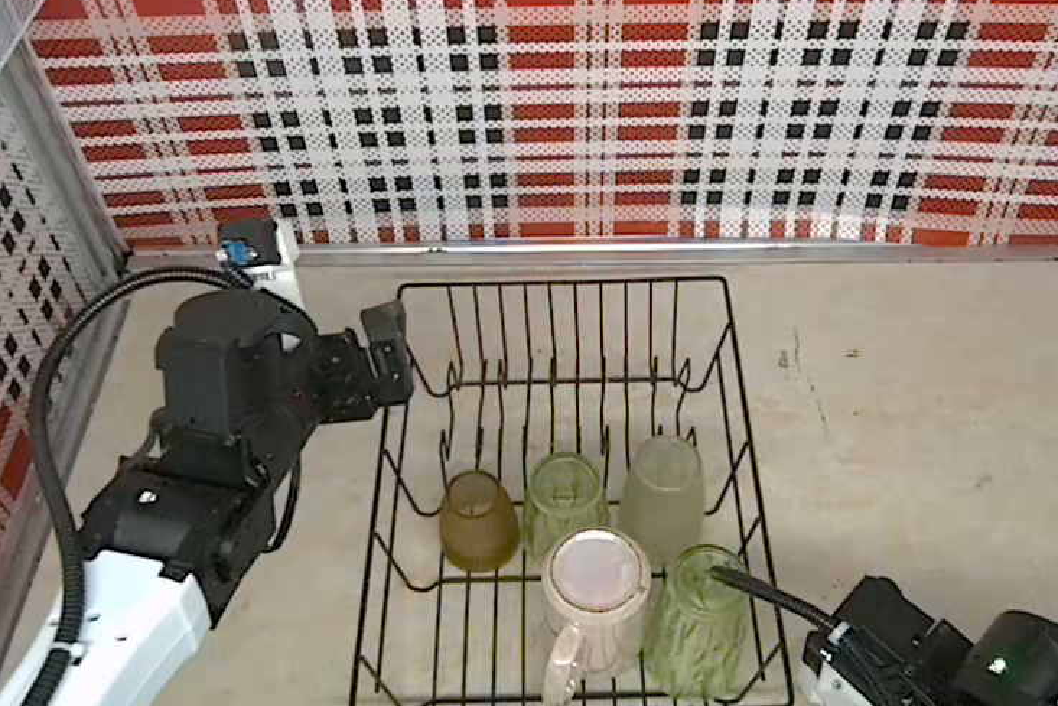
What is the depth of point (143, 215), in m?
1.235
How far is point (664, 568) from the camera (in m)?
0.794
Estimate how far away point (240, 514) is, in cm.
56.6
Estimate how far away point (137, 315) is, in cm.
118.0
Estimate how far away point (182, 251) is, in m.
1.288
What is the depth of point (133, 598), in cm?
50.8
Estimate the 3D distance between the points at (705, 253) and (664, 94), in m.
0.253
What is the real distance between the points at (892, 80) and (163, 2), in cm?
74.3
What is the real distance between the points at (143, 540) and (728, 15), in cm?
77.4
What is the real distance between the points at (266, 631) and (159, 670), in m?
0.461
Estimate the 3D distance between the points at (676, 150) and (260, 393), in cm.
72.7
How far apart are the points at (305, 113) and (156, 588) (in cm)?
73.5
